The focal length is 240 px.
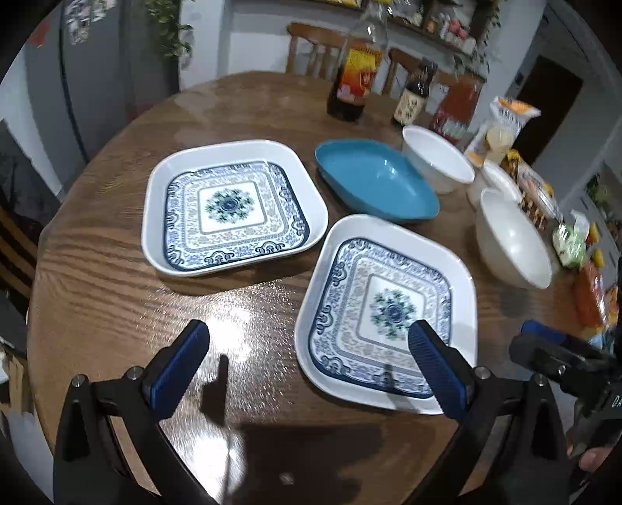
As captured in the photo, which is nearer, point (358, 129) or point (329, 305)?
point (329, 305)

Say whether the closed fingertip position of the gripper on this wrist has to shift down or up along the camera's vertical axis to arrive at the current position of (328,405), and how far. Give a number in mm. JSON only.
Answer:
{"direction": "down", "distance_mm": 63}

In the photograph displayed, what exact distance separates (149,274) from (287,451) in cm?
15.9

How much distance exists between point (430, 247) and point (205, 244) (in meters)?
0.203

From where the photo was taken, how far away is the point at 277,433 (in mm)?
116

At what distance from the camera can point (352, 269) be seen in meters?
0.190

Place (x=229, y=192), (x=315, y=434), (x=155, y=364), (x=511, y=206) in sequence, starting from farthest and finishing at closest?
(x=511, y=206) → (x=229, y=192) → (x=315, y=434) → (x=155, y=364)

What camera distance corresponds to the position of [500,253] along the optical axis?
17.9cm

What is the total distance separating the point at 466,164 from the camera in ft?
0.908

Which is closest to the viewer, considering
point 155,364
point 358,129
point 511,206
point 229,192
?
point 155,364

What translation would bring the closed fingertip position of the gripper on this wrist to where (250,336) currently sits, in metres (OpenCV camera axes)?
(-0.040, 0.020, 0.017)

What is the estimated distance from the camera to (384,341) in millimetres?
160

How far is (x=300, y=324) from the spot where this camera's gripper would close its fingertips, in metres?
0.023

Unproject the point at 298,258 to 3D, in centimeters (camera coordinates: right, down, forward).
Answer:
(-1.1, 0.4, 18.8)

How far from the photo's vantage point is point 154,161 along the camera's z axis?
21.9 centimetres

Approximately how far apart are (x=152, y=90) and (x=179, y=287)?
1243 mm

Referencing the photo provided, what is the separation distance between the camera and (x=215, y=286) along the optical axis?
0.161 metres

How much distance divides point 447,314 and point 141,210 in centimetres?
29.9

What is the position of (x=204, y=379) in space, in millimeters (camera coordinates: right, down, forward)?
(-68, 79, 124)

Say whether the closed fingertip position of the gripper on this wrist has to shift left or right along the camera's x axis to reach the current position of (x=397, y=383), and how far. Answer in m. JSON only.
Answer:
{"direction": "right", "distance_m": 0.061}

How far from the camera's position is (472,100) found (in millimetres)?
302

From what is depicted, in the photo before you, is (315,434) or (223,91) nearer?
(315,434)

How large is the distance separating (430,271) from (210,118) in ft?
1.144

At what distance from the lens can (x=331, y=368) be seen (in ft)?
0.467

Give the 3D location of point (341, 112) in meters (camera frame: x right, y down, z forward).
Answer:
(0.048, -0.231, 0.336)

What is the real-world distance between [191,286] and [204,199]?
8.3cm

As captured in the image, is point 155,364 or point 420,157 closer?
point 155,364
